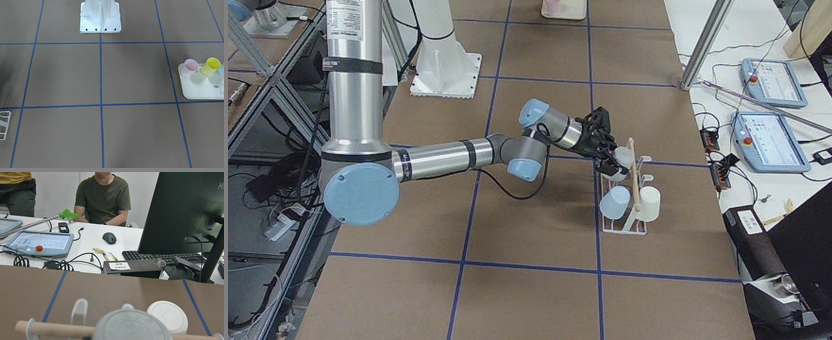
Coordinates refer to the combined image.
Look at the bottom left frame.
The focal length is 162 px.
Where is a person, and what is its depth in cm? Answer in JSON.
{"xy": [103, 196], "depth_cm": 137.2}
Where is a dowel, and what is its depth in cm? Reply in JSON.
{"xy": [53, 328], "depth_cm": 18.0}
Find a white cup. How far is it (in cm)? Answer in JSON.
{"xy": [167, 316], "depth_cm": 22.2}
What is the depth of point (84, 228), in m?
1.088
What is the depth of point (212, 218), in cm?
58.7
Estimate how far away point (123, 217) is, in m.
1.404
